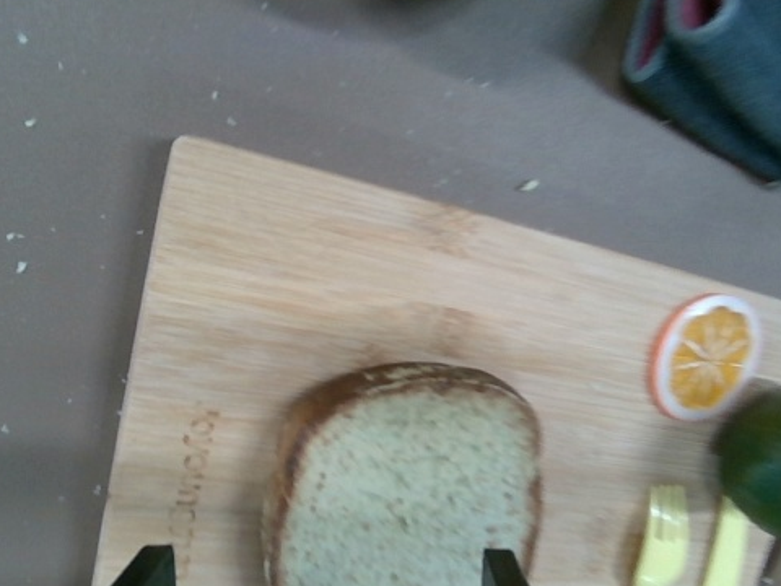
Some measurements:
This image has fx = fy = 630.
If someone wants the gripper to touch the orange slice at [705, 355], which way, right or left, should they move it in the camera's view?
Right
A gripper heading camera-left to come level with the orange slice at [705, 355] halts here. Which error is this, stopped short or overshot?
Overshot
